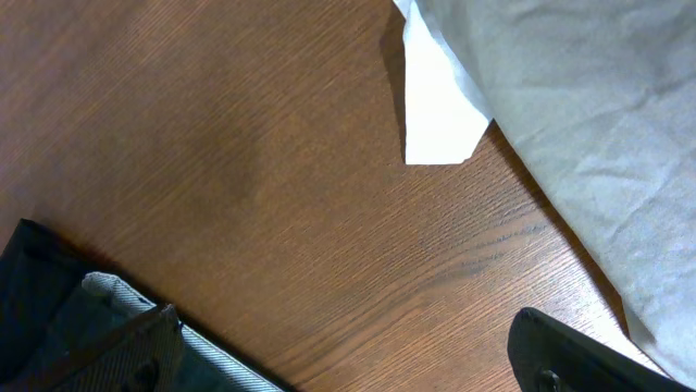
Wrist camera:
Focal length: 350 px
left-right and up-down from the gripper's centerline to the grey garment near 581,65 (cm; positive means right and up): 13.8, 5.5
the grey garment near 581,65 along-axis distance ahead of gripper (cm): 14.7
